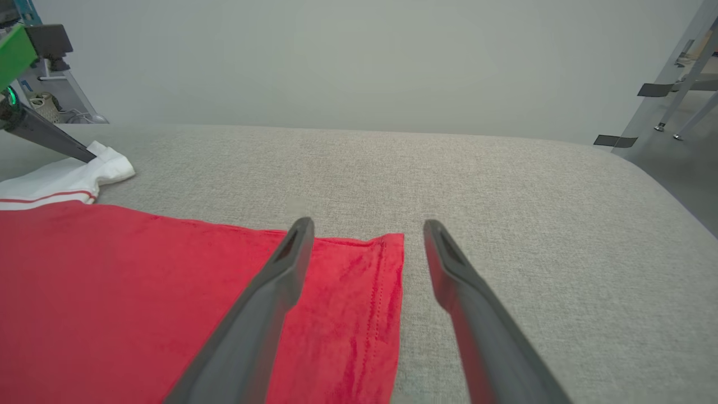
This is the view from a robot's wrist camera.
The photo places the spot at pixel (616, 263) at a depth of 19.4 cm.
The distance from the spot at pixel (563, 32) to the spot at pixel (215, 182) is 50.9 cm.
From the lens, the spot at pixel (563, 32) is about 38.5 cm away.
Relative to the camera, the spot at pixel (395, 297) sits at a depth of 16.8 cm.
